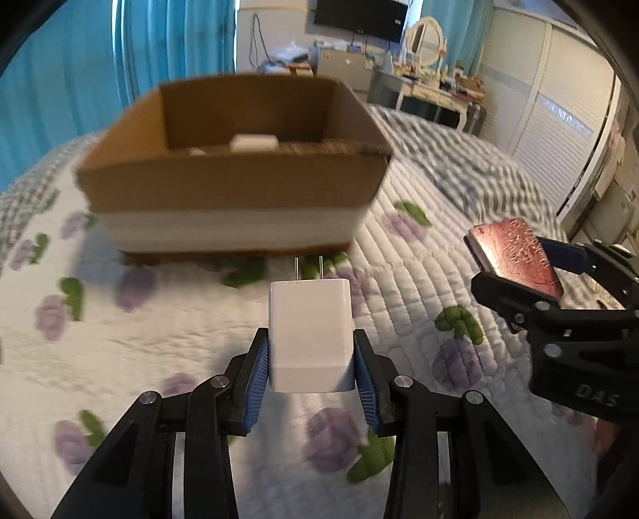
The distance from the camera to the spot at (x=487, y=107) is 54.9 in.
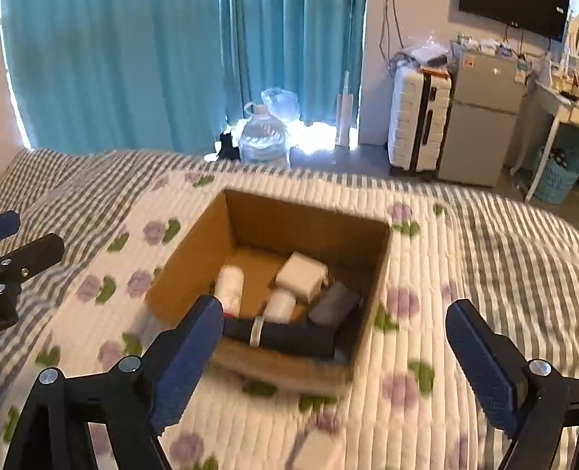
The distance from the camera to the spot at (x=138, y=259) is 18.0 in.
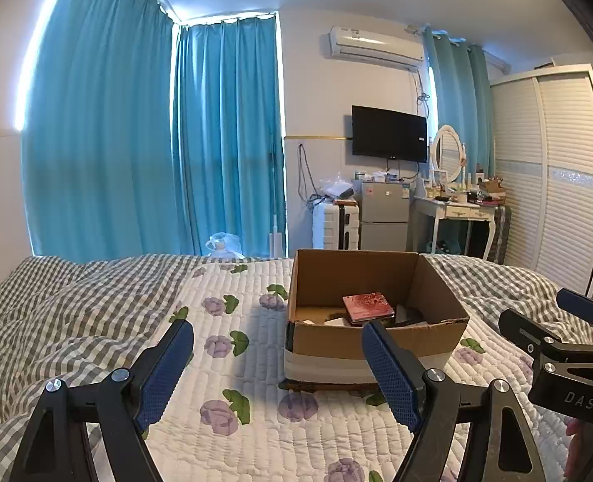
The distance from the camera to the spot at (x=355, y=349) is 9.6 in.
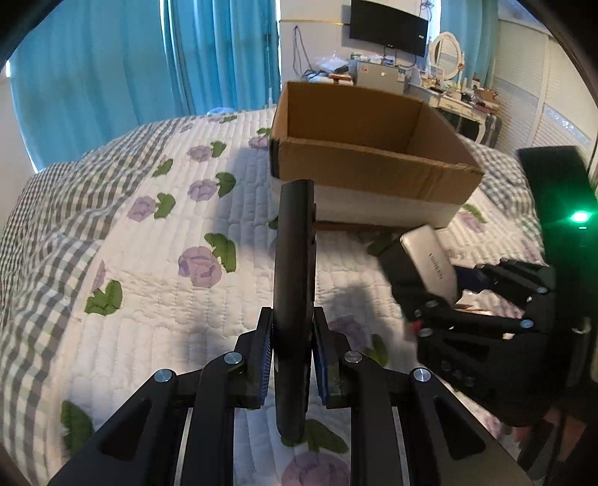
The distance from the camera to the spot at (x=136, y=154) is 11.8 in.
